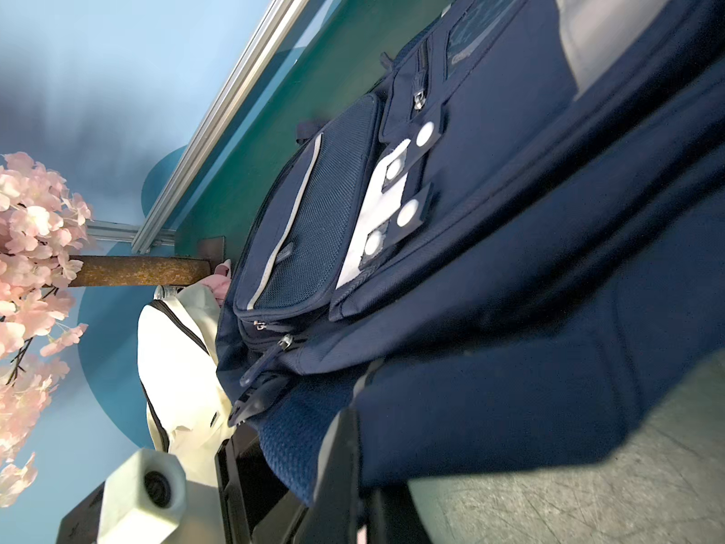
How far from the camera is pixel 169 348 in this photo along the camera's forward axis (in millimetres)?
462

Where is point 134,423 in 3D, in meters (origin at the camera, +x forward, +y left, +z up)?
(0.743, 0.572, -0.352)

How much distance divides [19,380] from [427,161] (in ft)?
2.23

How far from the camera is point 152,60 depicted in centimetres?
45.5

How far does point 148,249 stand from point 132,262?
356 mm

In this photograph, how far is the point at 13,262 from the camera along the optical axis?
400mm

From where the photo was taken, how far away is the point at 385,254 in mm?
144

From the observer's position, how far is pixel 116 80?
0.46 meters

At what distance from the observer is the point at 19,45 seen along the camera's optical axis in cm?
38.1

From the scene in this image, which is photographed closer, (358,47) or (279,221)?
(279,221)

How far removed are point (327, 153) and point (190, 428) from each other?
19.02 inches

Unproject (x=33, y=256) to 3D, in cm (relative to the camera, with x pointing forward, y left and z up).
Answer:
(41.8, 47.9, 2.1)

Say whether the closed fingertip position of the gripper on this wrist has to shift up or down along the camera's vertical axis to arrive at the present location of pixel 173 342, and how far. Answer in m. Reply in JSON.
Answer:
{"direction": "down", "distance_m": 0.051}

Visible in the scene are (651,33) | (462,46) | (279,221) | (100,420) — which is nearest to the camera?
(651,33)

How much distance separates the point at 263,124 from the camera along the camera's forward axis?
58.7 cm

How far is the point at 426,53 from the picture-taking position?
22.9cm

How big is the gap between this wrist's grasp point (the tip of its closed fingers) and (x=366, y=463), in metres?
0.02

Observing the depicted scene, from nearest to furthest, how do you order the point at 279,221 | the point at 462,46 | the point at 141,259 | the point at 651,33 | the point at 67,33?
the point at 651,33
the point at 462,46
the point at 279,221
the point at 67,33
the point at 141,259

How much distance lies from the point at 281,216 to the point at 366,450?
0.24m

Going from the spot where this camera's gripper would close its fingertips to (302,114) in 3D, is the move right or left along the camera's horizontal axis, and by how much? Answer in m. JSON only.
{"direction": "left", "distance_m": 0.097}

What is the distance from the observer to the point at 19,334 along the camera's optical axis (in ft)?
1.36

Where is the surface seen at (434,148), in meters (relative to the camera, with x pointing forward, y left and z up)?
(0.150, -0.035, 0.057)

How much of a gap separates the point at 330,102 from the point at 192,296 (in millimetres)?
353

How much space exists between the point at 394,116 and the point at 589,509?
310mm

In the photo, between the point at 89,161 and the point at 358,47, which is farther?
the point at 89,161

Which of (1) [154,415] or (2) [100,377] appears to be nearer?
(1) [154,415]

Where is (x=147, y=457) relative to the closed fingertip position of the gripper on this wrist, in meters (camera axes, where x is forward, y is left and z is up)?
(0.048, 0.100, -0.035)
